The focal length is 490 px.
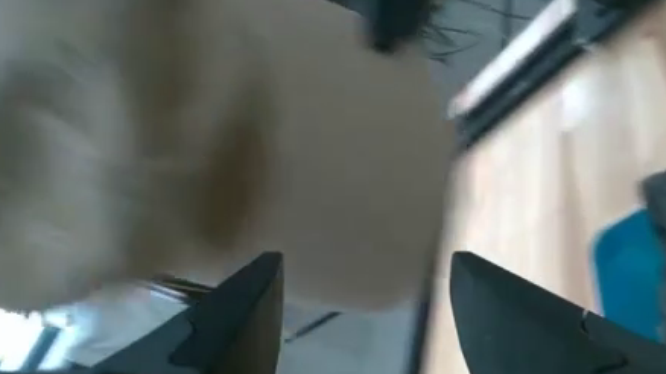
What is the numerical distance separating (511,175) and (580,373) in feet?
2.21

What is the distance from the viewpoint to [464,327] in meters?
0.10

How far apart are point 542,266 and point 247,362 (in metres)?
0.54

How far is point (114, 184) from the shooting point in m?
0.16

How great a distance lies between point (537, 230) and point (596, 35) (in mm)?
265

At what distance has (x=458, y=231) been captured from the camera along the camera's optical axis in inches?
29.62

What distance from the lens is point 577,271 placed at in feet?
1.65

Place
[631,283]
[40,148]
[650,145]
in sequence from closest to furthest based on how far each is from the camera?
[40,148]
[631,283]
[650,145]

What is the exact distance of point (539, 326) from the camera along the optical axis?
71 millimetres

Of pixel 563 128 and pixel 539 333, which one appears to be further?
pixel 563 128

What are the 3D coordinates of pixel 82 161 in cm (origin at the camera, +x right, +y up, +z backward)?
(-8.3, 0.8, -16.1)

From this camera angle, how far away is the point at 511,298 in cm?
8.1

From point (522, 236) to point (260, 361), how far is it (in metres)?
0.58

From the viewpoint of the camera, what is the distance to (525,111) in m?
0.74

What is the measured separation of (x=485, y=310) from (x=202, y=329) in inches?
1.92

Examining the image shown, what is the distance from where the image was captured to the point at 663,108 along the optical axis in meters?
0.50

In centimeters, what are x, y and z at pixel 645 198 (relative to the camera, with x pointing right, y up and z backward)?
(22.1, -0.8, -35.0)

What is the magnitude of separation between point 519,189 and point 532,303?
62.0 cm

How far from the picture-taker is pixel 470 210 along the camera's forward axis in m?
0.75

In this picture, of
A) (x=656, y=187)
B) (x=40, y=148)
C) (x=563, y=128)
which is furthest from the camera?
(x=563, y=128)

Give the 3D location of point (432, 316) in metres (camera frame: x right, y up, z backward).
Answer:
(0.142, -0.186, -0.704)

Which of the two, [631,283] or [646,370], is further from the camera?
[631,283]

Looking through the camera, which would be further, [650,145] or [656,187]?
[650,145]
